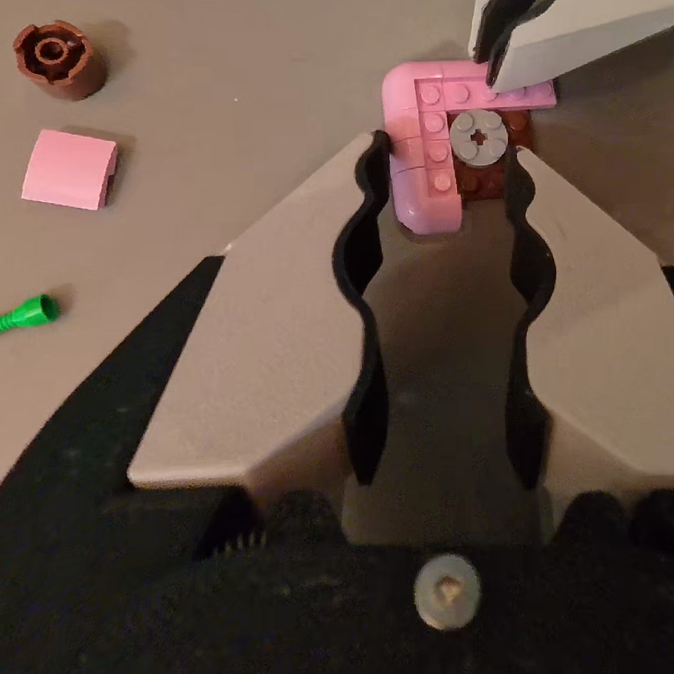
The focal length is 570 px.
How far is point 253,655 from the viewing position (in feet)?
0.18

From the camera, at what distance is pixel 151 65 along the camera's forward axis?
0.15m

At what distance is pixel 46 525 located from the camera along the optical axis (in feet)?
0.24

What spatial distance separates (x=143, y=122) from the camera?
0.15m

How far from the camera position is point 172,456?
0.248 feet

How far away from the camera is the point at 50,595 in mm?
67

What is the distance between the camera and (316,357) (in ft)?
0.27

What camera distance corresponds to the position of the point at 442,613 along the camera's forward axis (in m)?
0.06
